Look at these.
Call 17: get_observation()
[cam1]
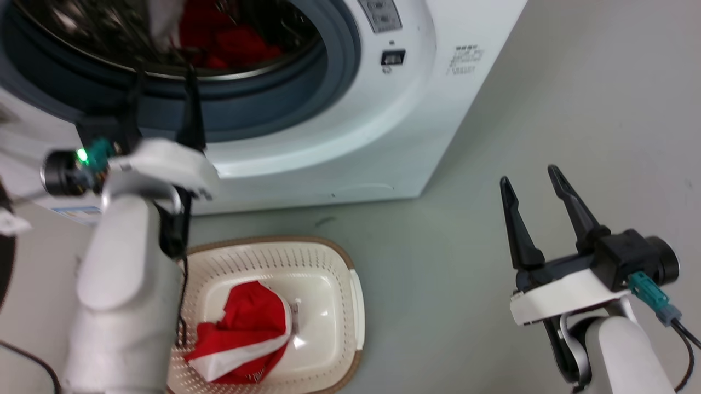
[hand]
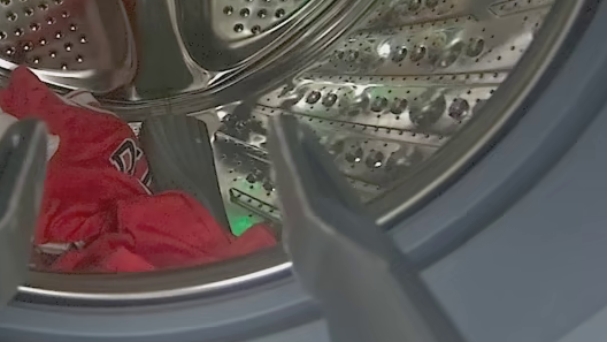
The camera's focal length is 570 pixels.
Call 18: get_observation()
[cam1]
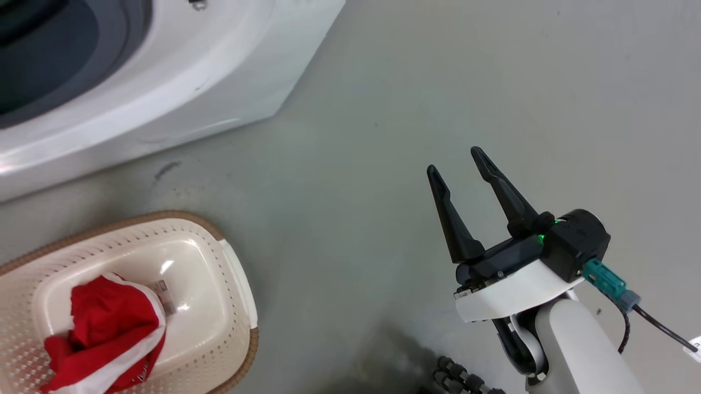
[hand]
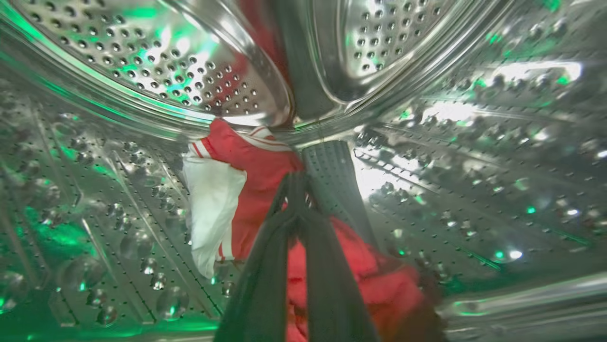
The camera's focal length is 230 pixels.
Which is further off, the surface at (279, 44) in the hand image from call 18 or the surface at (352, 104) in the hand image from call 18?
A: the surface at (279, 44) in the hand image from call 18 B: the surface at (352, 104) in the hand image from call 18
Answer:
B
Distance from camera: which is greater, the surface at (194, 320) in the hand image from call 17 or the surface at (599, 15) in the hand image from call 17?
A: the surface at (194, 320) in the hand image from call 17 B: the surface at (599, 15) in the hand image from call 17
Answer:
A
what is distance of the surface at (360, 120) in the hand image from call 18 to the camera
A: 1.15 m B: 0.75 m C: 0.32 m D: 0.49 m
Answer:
C
